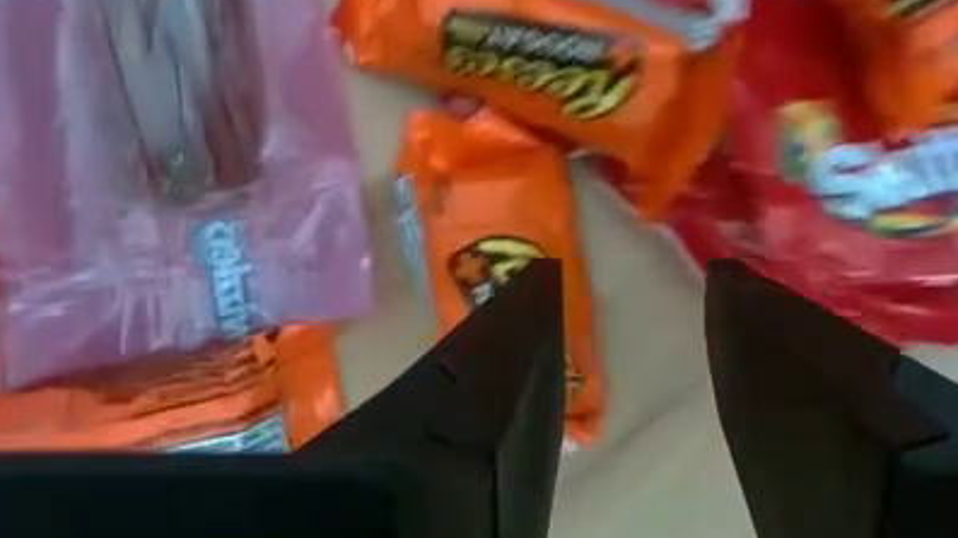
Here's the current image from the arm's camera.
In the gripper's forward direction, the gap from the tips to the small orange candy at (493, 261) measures 0.025 meters.
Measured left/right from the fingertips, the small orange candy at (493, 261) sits 0.022 meters to the left.
